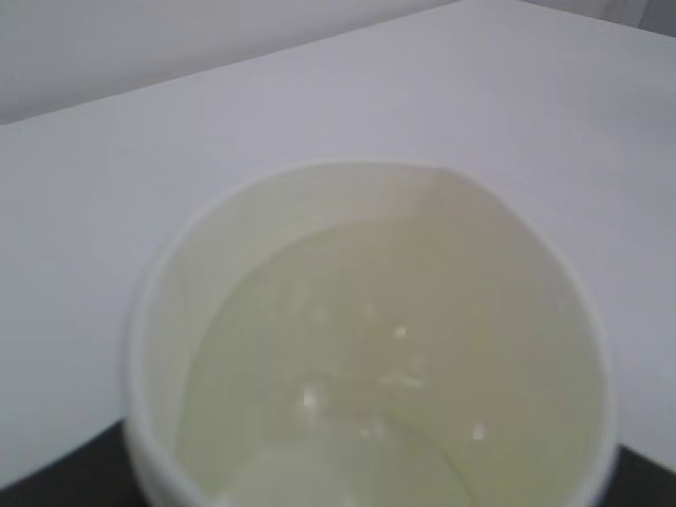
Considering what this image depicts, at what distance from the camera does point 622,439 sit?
16.8cm

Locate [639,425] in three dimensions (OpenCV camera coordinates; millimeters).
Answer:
(99, 62, 172)

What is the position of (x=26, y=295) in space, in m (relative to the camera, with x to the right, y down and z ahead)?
(-0.119, 0.023, 0.200)

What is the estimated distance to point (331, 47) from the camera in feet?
1.60

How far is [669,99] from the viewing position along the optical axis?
441 millimetres

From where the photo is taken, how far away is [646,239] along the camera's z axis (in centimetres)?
26.4

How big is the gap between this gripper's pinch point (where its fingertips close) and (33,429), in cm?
10.2

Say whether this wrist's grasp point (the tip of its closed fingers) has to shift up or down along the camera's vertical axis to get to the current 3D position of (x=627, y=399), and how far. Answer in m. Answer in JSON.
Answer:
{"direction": "down", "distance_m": 0.025}

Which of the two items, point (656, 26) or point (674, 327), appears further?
point (656, 26)

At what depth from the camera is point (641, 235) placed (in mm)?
266

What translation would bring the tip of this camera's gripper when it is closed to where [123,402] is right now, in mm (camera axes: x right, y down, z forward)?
(-70, 21, 44)

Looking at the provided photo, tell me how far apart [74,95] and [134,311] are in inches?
8.55

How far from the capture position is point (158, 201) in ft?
0.85

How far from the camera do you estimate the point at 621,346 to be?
201 millimetres

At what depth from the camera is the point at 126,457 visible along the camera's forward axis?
2.85 inches

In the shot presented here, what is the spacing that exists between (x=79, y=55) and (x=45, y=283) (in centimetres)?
19.5

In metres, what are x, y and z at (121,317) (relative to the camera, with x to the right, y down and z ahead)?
(-0.080, 0.030, 0.194)

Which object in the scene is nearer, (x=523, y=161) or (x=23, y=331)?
(x=23, y=331)

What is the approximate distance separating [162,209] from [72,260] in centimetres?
4.9

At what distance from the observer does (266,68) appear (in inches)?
16.82

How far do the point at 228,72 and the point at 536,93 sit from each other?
24.8cm

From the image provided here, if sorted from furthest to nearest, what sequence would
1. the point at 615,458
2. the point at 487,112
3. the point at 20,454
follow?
1. the point at 487,112
2. the point at 20,454
3. the point at 615,458

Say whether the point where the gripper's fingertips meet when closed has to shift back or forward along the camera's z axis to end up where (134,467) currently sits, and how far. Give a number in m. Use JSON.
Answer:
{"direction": "back", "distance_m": 0.051}

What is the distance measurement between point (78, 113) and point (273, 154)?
0.13 m

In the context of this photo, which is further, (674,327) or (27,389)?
(674,327)

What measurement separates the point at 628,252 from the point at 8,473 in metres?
0.26

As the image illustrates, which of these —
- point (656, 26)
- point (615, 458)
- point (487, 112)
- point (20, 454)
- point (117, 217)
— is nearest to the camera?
point (615, 458)
